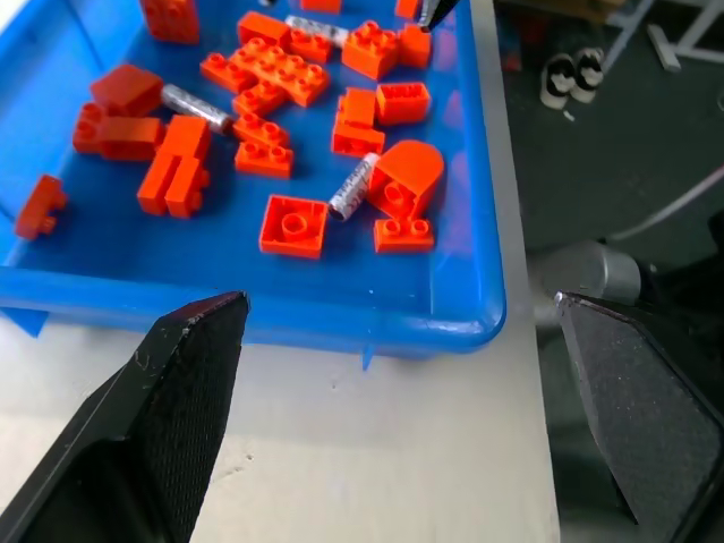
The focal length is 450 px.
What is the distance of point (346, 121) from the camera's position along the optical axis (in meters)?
0.266

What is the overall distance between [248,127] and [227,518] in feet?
0.655

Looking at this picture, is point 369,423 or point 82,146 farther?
point 82,146

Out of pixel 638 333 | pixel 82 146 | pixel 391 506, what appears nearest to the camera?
pixel 638 333

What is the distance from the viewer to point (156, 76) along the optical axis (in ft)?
0.853

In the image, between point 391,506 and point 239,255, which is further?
point 239,255

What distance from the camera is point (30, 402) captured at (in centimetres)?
18.1

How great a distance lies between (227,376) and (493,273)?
118 millimetres

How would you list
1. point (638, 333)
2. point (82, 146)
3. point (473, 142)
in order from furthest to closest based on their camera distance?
point (82, 146) > point (473, 142) > point (638, 333)

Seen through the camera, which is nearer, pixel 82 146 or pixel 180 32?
pixel 82 146

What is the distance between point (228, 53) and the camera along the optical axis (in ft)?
1.000

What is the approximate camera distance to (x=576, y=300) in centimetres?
9.3

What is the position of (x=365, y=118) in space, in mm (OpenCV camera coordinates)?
(2, -92, 268)

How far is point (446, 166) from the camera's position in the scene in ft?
0.789

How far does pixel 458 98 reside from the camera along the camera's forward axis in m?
0.236

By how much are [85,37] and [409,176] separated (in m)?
0.199

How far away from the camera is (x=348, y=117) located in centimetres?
26.7

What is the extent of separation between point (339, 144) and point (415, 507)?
0.639ft

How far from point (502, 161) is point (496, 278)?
0.143 meters

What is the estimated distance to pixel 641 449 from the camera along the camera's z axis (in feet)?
0.231

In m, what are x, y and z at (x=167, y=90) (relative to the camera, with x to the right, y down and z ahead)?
(-0.114, -0.106, 0.259)

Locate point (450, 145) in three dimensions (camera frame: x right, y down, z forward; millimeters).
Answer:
(47, -67, 239)

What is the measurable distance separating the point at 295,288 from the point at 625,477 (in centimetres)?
16.8
